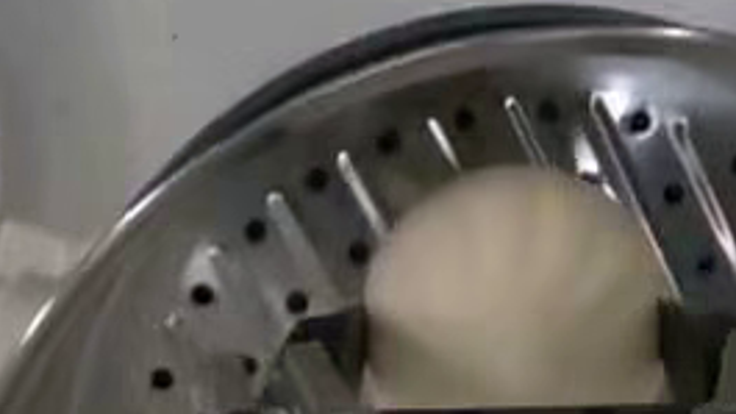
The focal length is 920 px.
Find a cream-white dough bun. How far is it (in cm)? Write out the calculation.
Pixel: (515, 284)
Edges: (365, 286), (665, 286)
Size in the image = 665 − 365 = 300 px
Real size ≈ 7.4 cm
Distance from the camera = focal length × real size ÷ size in the image = 920 × 7.4 ÷ 300 = 22.7 cm
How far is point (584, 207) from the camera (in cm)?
22.9
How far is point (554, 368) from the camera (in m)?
0.21
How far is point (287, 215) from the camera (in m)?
0.26
